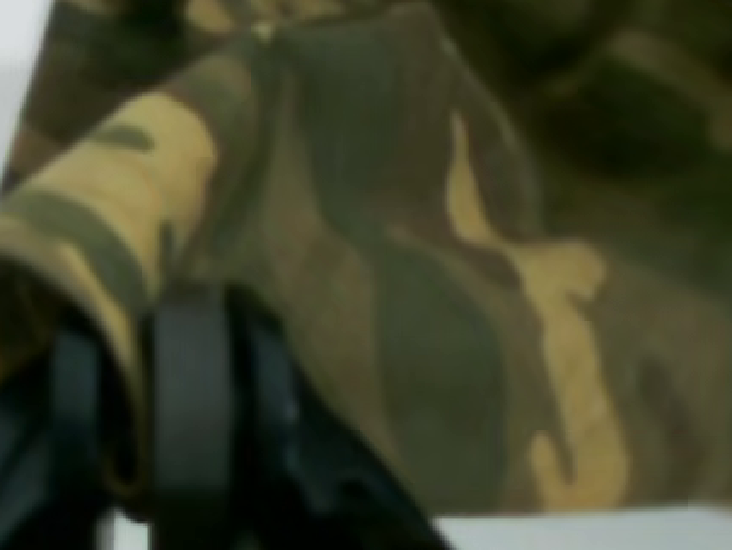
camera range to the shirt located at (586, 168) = 0.195m
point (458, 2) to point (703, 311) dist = 0.073m
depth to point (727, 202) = 0.194m
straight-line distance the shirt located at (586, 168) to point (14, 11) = 0.116m
